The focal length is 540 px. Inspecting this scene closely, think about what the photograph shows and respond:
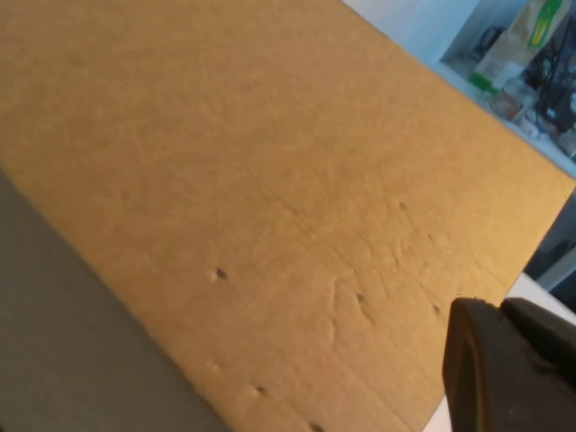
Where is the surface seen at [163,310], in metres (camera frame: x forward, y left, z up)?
(0.150, 0.033, -0.024)

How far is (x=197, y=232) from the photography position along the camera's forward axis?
174 millimetres

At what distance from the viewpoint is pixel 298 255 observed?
0.19 meters

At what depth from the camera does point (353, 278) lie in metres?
0.19

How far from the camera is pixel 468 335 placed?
0.327 feet

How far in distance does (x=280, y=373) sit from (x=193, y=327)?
2.7cm

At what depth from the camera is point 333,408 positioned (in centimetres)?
15.1

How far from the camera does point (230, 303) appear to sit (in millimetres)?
161

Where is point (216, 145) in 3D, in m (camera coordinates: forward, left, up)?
(0.209, 0.025, 0.030)

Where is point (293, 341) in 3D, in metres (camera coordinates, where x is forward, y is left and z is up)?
(0.161, -0.003, -0.035)

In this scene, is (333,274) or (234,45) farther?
(234,45)

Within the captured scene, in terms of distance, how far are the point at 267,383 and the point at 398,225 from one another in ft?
0.32

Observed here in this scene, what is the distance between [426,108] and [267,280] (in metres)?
0.18

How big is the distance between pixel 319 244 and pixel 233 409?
73mm

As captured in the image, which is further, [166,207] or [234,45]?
[234,45]

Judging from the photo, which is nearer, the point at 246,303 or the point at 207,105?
the point at 246,303

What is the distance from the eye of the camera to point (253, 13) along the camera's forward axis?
297mm

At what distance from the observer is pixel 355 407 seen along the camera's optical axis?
154mm

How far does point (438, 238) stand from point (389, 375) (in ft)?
0.26

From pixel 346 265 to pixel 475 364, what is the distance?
0.10m

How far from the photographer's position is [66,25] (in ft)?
0.72
